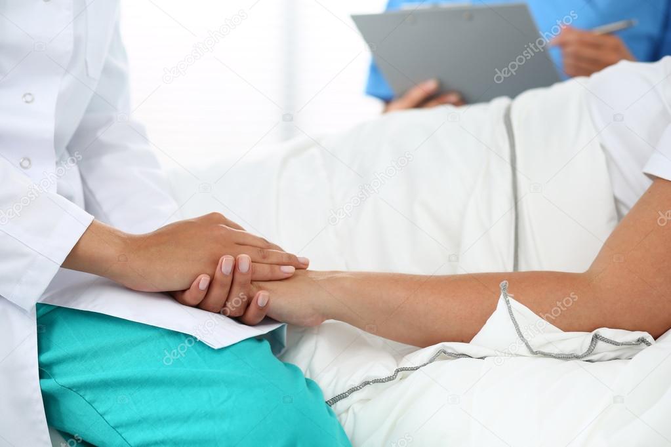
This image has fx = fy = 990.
The camera sees the spot at (484, 24) at a depth of 1.25 metres.
Straight-line distance, the pen located at (615, 27) to the spot at (162, 59): 0.89 metres.
The pen located at (615, 27) lies at roughly 1.37 metres from the camera.
